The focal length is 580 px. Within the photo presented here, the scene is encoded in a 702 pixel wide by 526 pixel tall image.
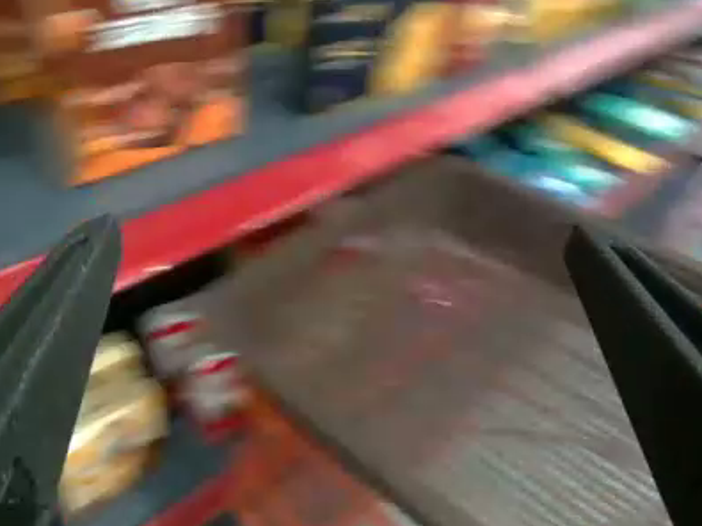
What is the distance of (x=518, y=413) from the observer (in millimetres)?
521

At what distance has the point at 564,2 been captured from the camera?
2.565 feet

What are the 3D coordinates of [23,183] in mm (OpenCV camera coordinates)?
(-253, -61, 429)

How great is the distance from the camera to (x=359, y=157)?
56.1 cm

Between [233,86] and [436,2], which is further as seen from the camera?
[436,2]

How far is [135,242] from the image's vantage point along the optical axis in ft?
1.352

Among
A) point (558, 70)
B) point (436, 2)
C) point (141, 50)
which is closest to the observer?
point (141, 50)

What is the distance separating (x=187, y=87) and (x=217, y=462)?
1.555ft

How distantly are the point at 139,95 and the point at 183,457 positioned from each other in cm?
47.4

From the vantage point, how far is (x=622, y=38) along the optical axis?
2.830ft

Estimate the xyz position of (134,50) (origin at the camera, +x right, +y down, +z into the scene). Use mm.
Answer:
(-153, -150, 396)

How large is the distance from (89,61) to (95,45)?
12mm

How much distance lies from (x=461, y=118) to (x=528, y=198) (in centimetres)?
11.3

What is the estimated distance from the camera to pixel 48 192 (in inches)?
16.76

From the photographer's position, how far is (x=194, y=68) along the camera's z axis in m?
0.439

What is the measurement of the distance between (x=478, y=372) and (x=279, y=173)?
25.8cm

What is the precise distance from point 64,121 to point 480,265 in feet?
1.477

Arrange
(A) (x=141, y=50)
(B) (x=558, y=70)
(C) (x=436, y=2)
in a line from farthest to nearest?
1. (B) (x=558, y=70)
2. (C) (x=436, y=2)
3. (A) (x=141, y=50)

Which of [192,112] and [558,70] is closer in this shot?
[192,112]

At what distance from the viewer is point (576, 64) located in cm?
77.4

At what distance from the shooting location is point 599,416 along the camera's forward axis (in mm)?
524

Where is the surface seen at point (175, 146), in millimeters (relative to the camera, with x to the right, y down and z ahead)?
(-145, -96, 467)
